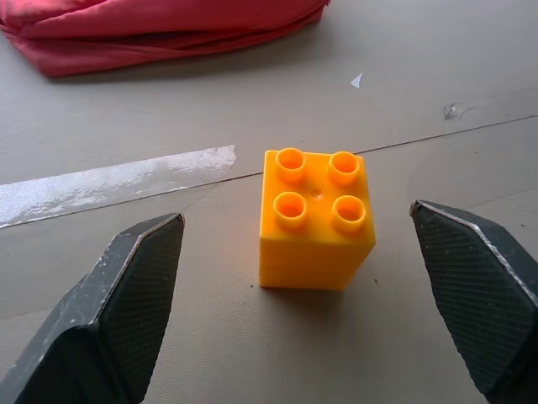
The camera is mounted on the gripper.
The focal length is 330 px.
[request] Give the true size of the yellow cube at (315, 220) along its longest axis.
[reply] 46 mm.
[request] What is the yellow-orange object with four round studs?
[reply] A toy building block
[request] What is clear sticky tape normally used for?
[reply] It is used to stick things together or hold them in place.
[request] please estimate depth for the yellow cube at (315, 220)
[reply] 91 mm.
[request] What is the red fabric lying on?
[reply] The red fabric is lying on the grey surface.
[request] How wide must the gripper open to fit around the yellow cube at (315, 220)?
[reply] 32 mm.
